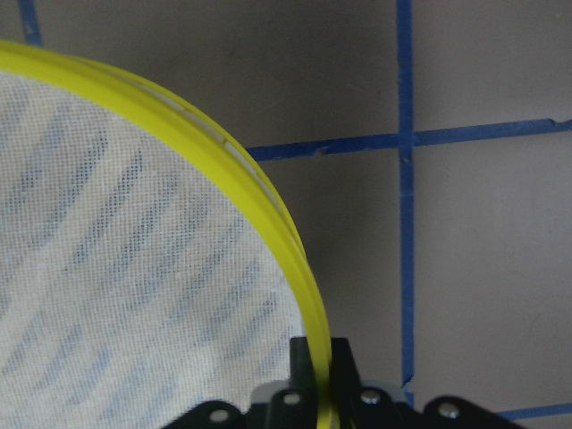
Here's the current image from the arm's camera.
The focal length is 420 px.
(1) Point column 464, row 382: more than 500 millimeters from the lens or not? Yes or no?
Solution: No.
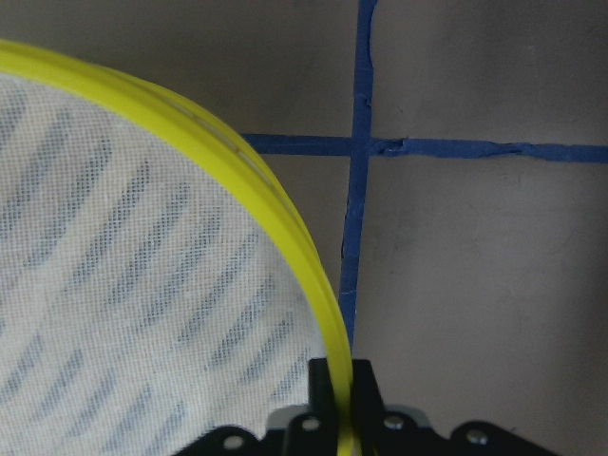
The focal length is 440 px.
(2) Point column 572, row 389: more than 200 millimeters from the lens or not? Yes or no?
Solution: Yes.
